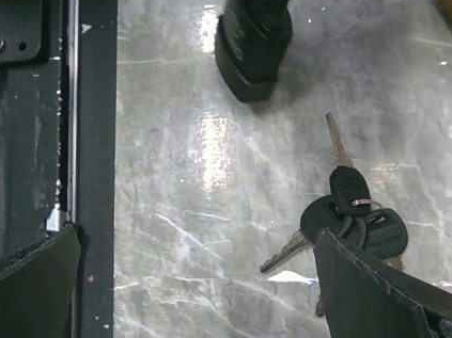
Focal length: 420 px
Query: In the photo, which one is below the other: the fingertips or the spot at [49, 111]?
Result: the fingertips
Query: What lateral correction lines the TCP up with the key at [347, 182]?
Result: right by 8.1 cm
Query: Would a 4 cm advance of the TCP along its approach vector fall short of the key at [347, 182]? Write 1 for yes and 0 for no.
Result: 1
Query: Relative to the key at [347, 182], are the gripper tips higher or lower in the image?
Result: lower
